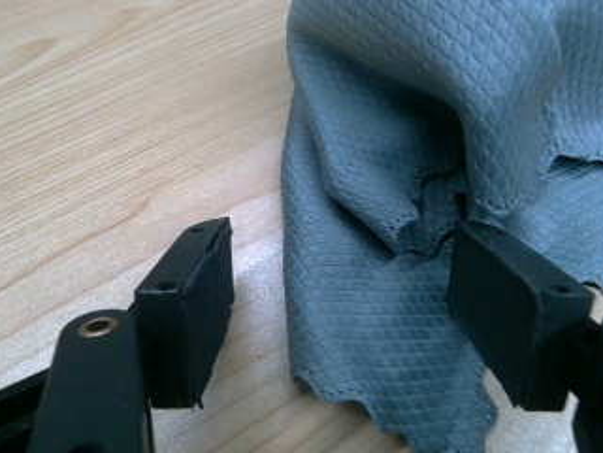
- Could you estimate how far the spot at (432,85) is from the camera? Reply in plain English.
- Depth: 83 mm.
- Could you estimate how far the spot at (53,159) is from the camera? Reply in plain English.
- Depth: 131 mm.
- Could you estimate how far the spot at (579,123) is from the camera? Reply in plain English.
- Depth: 105 mm.
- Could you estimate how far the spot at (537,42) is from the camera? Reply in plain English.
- Depth: 77 mm.
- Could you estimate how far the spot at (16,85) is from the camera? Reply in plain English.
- Depth: 148 mm.
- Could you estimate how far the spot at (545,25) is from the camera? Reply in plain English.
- Depth: 77 mm.
